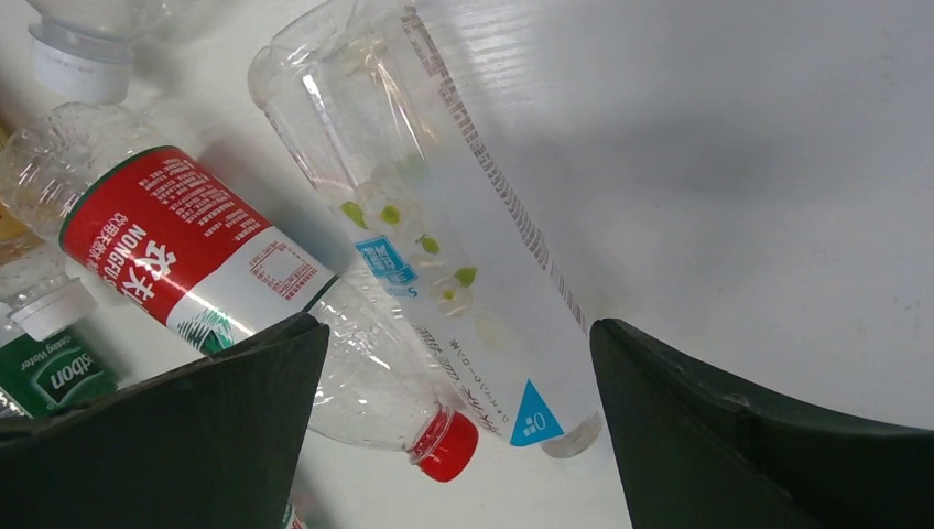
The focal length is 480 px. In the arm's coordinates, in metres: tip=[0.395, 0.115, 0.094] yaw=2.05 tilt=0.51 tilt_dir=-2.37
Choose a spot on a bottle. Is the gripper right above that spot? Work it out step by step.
Bottle: pixel (355, 94)
Where the gripper would land: (463, 297)
Offset right in the picture: about -0.035 m
Offset up in the picture: about 0.065 m
Picture right, in the arm's axes = (cos(yaw), sin(yaw)) = (cos(2.05), sin(2.05)) = (-0.461, 0.887)
Picture up, in the arm's axes = (-sin(yaw), cos(yaw)) = (-0.887, -0.461)
Move = offset right * picture right + offset up * picture up = -0.035 * (-0.461, 0.887) + 0.065 * (-0.887, -0.461) = (-0.042, -0.061) m
New position = tip + move = (0.395, 0.115) + (-0.042, -0.061) = (0.353, 0.054) m
Length of the move = sqrt((-0.042)^2 + (-0.061)^2) = 0.074 m
Lined up (within 0.02 m)? 0.074 >= 0.02, so no
